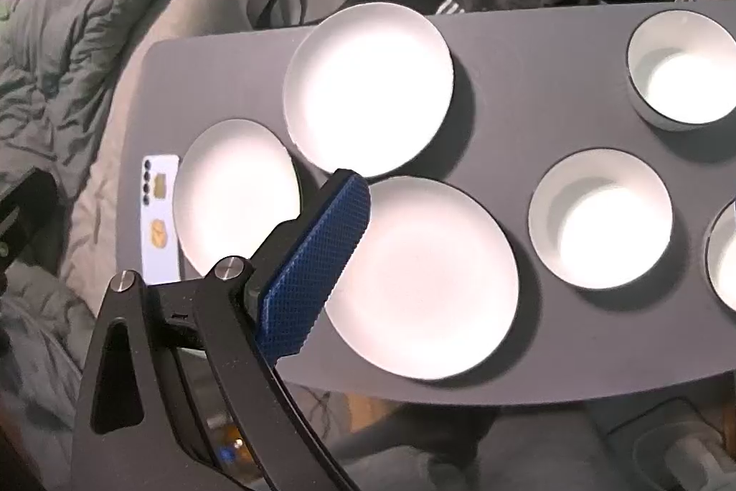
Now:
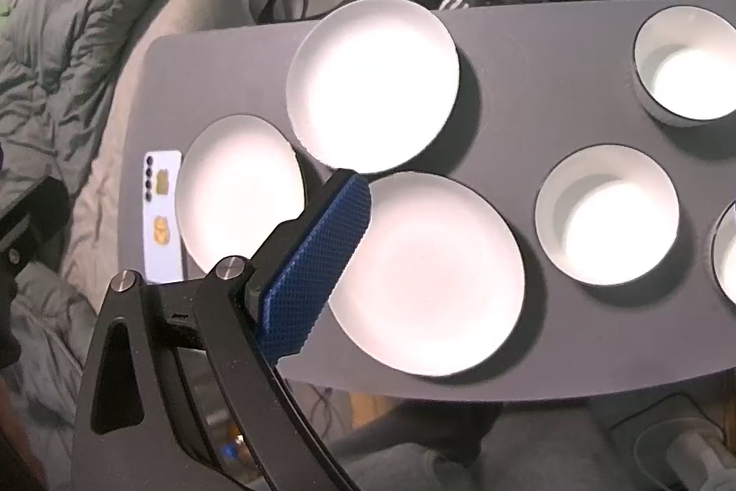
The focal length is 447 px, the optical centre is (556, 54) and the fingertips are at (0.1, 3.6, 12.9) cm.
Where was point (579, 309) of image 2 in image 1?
[574, 312]
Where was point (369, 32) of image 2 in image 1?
[365, 37]
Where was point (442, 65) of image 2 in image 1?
[437, 70]
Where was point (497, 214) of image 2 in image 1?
[491, 218]
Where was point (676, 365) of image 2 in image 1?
[673, 368]
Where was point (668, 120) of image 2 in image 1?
[662, 124]
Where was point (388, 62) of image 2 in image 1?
[383, 67]
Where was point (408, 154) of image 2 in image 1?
[403, 158]
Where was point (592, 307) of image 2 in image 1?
[586, 311]
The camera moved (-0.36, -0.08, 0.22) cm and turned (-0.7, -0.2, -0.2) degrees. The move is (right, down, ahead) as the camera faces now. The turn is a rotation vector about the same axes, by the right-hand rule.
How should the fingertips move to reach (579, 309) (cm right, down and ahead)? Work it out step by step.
Same point in image 1: (574, 312)
Lens distortion: too large to triangulate
Estimated depth ≈ 24.9 cm
Right of the camera ≈ 1.5 cm
Down from the camera ≈ 16.2 cm
From the fingertips = (right, down, depth) − fingertips = (1.5, 16.2, 24.9) − (0.1, 3.6, 12.9) = (1.4, 12.6, 12.0) cm
Is that point where the fingertips would close? no
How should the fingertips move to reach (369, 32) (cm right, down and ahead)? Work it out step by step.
Same point in image 1: (365, 37)
Lens distortion: small
With the camera's turn undone = (365, 37) rotated by (0.7, 0.2, 0.2) degrees = (367, 31)
Disparity in x = 367 − 369 = -2 px, too small to triangulate
Estimated depth ≈ 31.3 cm
Right of the camera ≈ -14.0 cm
Down from the camera ≈ -1.6 cm
From the fingertips = (right, down, depth) − fingertips = (-14.0, -1.6, 31.3) − (0.1, 3.6, 12.9) = (-14.1, -5.2, 18.4) cm
Is that point where the fingertips would close? no
